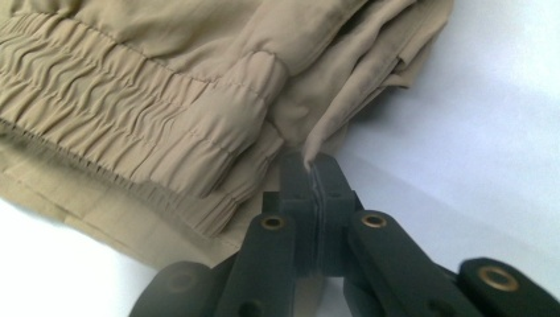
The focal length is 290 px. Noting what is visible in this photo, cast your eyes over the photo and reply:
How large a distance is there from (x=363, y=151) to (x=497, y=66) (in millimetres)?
75

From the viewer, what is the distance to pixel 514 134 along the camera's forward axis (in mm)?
115

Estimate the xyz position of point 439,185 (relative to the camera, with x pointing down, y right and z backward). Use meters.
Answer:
(0.011, 0.065, -0.116)

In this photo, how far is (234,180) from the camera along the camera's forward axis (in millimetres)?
105

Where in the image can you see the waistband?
[164,99]

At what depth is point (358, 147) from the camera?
0.119 meters

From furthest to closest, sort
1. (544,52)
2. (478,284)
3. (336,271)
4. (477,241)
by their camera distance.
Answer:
(544,52), (477,241), (336,271), (478,284)

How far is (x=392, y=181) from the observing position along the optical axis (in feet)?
0.397

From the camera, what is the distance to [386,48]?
9.9cm

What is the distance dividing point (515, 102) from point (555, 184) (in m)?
0.037

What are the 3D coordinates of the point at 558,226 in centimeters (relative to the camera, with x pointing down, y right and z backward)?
(2.4, 9.8, -10.0)

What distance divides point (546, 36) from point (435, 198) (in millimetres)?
97

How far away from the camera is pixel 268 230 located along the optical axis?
0.068m

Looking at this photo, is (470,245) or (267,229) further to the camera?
(470,245)

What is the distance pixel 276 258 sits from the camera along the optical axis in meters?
0.060

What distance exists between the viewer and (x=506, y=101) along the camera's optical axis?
0.400 feet

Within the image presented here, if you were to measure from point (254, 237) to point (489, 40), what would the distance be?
0.149 metres

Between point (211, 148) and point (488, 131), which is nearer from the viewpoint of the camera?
point (211, 148)
